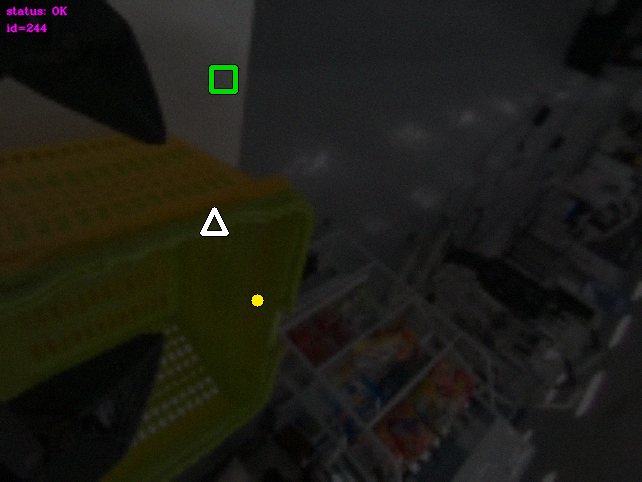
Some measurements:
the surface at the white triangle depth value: 26cm
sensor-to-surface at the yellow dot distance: 42cm
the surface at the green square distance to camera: 45cm
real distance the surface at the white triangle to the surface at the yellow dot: 18cm
